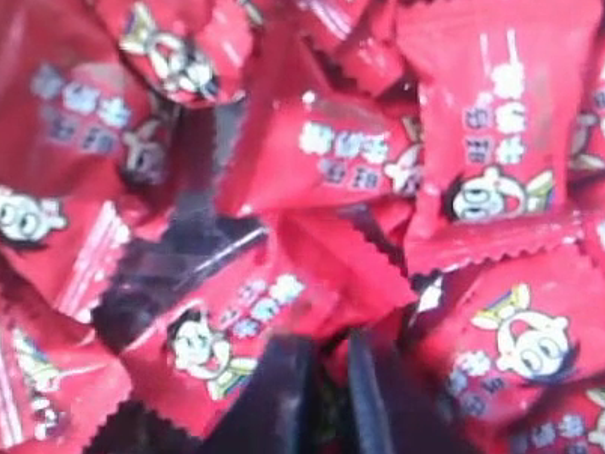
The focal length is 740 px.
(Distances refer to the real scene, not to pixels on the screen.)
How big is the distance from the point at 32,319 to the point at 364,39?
0.071m

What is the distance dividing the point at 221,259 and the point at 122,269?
17 millimetres

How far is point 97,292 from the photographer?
0.406ft

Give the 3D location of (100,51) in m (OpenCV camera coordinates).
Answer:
(-0.028, -0.024, 0.104)

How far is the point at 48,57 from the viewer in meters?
0.102

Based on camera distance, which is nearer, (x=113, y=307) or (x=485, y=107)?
(x=485, y=107)

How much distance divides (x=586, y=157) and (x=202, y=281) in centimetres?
6.3

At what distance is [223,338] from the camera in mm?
120

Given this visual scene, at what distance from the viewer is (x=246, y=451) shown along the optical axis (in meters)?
0.083

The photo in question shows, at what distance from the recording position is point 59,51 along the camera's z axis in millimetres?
102

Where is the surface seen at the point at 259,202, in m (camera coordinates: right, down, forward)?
(-0.006, -0.004, 0.111)

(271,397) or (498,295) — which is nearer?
(271,397)

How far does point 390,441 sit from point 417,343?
0.036m

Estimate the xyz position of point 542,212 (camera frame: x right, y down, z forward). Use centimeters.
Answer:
(3.6, -0.2, 11.0)

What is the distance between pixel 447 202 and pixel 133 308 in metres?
0.055

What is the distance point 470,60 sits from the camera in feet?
0.335

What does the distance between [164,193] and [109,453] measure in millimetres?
50

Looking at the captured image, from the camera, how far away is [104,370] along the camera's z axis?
12.5 centimetres

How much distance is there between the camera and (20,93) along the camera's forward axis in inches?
3.97

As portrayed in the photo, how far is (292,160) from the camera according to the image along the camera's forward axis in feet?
0.360

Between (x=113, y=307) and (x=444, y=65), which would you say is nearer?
(x=444, y=65)
